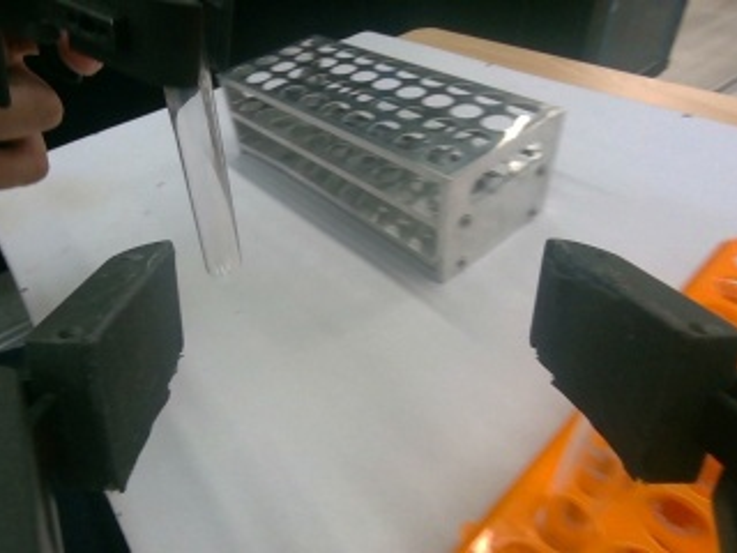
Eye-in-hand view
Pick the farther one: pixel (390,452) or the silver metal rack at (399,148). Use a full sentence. Checking pixel (390,452) against the silver metal rack at (399,148), the farther from the camera turns out to be the silver metal rack at (399,148).
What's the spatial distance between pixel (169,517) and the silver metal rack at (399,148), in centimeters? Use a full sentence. The straight-line distance between pixel (169,517) and the silver metal rack at (399,148) is 21.8 centimeters.
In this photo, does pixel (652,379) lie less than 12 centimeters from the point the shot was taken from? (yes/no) yes
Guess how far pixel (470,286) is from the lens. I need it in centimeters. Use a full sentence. The distance from the camera to pixel (470,286) is 30.2 centimeters.
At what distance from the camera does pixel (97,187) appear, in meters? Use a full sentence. The distance from the camera to pixel (97,187) is 0.416 meters.
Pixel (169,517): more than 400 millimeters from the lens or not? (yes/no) no
